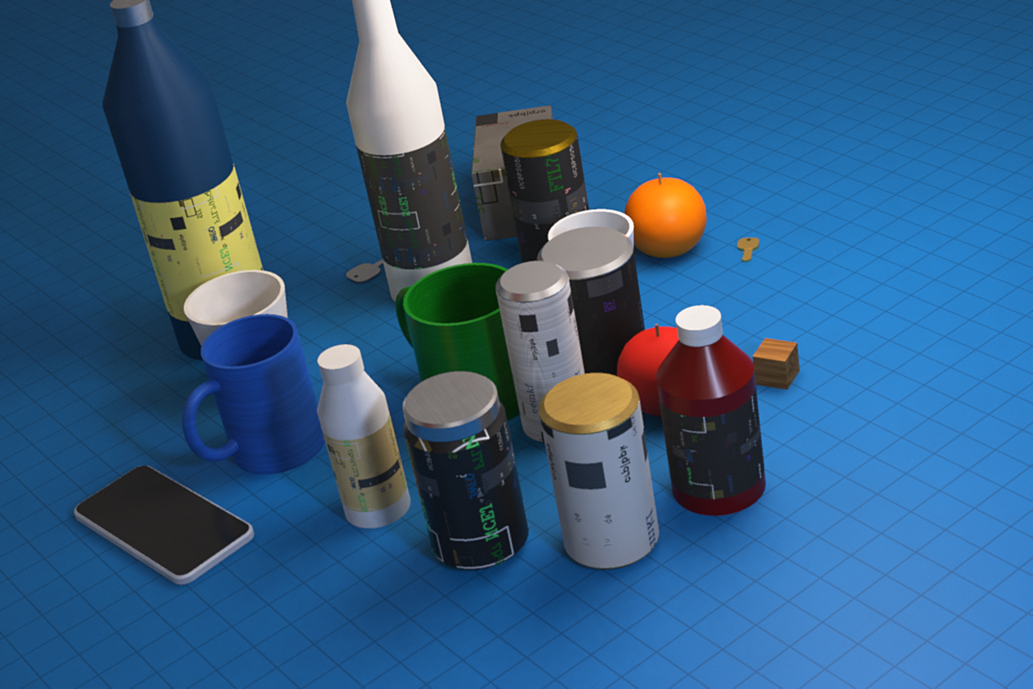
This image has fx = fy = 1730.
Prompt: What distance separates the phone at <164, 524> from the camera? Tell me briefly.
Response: 4.2 feet or so.

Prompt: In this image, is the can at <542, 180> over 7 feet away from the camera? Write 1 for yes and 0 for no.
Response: 0

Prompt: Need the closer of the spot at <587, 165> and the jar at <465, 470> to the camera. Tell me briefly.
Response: The jar at <465, 470>, it seems.

